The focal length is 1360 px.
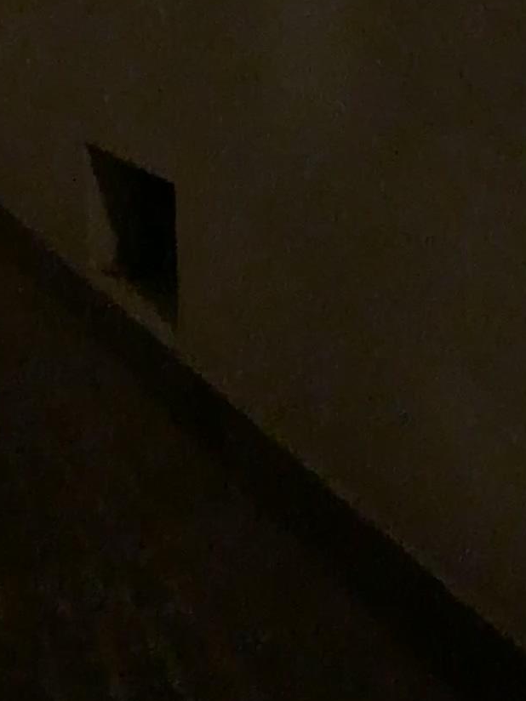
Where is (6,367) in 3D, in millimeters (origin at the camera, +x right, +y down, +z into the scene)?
(-693, 48, 3671)

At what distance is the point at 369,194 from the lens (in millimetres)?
2379

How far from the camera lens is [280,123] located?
8.67 feet

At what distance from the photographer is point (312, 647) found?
2503 mm

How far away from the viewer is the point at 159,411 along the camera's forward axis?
3.40 meters

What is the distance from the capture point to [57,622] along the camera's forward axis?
101 inches

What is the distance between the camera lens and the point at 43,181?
405 cm

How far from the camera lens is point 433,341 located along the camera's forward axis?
2.27 meters

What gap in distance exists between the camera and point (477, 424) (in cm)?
220

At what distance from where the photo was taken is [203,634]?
8.31 ft
